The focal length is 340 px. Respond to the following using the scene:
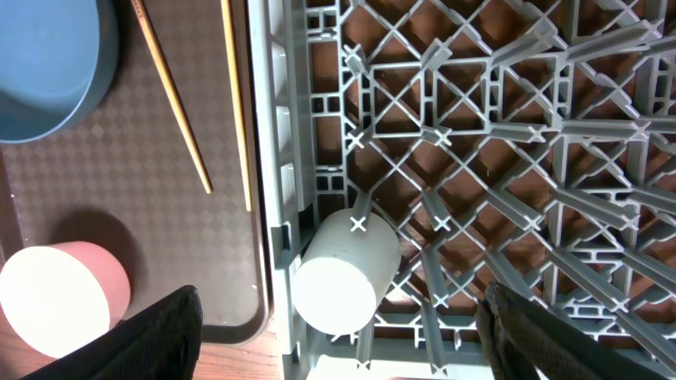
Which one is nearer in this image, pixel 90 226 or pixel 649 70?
pixel 649 70

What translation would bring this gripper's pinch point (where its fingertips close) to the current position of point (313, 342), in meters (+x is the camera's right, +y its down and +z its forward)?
(-0.019, 0.100, 0.205)

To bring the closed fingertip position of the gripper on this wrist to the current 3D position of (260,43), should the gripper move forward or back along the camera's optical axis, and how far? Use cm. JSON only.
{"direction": "forward", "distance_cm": 11.0}

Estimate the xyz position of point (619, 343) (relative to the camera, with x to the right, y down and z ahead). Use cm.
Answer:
(5.2, 2.9, 6.3)

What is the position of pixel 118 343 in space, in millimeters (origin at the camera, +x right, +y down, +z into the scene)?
(-45, 32, 70)

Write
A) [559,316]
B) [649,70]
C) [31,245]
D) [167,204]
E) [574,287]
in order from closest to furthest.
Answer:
1. [559,316]
2. [649,70]
3. [574,287]
4. [167,204]
5. [31,245]

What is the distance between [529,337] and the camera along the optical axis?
0.273ft

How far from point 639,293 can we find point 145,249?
0.46 m

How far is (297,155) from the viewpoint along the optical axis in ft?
0.86

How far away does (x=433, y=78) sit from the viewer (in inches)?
10.74

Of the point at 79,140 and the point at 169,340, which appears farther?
the point at 79,140

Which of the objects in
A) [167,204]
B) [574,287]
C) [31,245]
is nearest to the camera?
[574,287]

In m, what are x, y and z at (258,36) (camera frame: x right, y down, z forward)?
(-0.046, -0.091, 0.203)

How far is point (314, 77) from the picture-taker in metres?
0.29

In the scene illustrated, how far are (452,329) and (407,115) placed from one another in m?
0.20

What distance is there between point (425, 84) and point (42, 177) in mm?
396

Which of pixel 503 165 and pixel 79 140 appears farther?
pixel 79 140

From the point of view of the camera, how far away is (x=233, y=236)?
33.8 cm

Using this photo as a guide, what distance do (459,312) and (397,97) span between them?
20.8 cm

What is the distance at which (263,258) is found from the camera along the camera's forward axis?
33.5 cm

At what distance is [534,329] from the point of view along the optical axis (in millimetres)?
81

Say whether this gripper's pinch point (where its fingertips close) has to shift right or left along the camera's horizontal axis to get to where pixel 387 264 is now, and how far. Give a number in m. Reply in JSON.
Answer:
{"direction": "right", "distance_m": 0.039}

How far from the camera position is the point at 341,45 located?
0.28m

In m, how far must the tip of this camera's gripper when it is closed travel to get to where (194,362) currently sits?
0.04

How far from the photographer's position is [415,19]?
0.27 meters

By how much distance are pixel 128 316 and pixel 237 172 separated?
0.21 meters

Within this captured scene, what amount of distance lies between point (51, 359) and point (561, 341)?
21.37 inches
